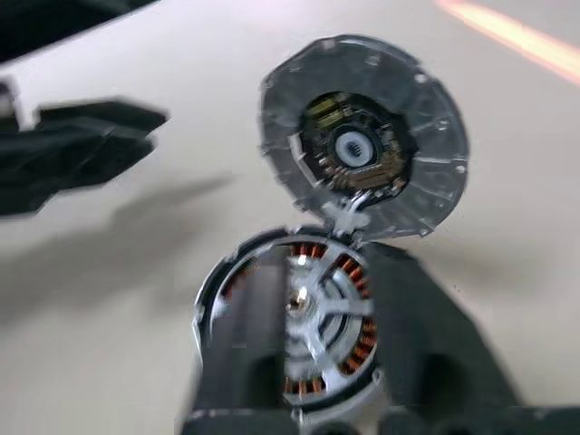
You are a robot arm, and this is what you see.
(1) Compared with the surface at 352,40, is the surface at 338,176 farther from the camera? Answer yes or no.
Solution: yes
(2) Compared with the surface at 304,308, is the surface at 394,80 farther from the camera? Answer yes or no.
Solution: no
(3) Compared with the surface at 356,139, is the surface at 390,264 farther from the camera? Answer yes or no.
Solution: no
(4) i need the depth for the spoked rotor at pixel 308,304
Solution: Somewhere near 136 millimeters.
